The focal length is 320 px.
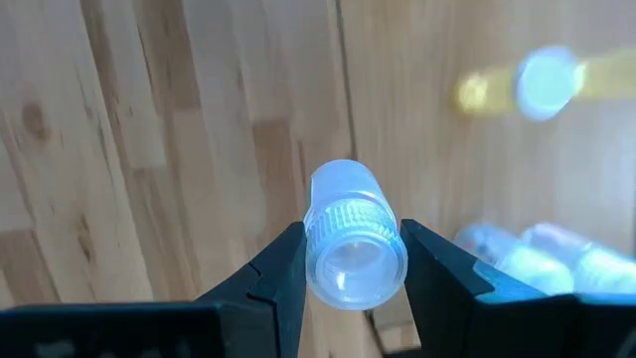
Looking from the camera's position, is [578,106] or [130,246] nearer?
[578,106]

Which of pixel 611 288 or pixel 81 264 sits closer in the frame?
pixel 611 288

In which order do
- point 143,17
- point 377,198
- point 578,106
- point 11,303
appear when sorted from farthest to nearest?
point 11,303 > point 143,17 > point 578,106 > point 377,198

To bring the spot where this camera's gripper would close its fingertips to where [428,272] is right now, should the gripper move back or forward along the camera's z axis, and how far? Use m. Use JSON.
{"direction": "back", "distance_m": 0.031}

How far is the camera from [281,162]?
333mm

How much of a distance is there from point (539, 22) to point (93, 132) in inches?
14.57

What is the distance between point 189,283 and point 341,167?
27.7cm

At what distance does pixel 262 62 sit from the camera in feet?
1.03

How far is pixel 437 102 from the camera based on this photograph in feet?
0.63

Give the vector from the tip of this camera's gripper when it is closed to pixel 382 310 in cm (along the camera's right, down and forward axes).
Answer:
(5.8, 13.8, 27.2)

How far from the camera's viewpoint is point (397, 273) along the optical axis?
0.10m

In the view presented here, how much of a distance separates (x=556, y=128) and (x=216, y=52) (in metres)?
0.29

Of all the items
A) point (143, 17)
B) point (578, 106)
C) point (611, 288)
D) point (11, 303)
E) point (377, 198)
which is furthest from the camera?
point (11, 303)

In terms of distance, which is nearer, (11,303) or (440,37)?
(440,37)

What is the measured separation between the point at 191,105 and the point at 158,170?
7.2cm

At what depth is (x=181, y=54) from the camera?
0.30 metres

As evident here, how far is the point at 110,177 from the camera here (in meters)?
0.31

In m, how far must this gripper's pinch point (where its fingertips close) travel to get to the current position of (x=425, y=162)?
0.11

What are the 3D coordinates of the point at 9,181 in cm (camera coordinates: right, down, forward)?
(-29.9, 0.2, 30.2)

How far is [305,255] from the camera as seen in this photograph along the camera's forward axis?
0.09 metres

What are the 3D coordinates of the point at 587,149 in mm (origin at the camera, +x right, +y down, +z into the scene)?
(174, -19, 210)

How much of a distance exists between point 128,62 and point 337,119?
20.5 centimetres

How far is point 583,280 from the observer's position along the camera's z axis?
0.17 metres

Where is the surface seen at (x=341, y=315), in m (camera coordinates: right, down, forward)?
(0.020, 0.160, 0.375)

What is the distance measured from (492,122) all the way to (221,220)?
0.866 ft

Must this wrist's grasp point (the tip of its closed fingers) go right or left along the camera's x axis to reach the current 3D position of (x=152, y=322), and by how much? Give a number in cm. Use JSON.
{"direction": "left", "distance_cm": 2.9}

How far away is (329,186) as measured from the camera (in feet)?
0.41
